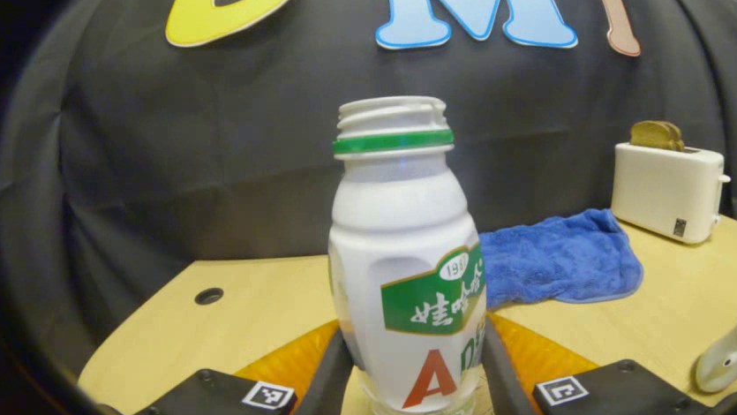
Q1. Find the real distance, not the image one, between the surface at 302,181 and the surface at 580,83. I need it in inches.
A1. Roughly 19.2 in in a straight line.

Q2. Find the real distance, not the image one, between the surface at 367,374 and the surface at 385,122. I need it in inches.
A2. Roughly 4.2 in in a straight line.

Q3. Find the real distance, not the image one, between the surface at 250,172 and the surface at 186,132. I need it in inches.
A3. Roughly 6.1 in in a straight line.

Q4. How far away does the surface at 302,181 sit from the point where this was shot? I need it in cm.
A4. Estimated at 41.2 cm.

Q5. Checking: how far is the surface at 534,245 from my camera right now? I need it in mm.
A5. 298 mm.

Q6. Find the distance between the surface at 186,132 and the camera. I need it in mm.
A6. It's about 398 mm away.

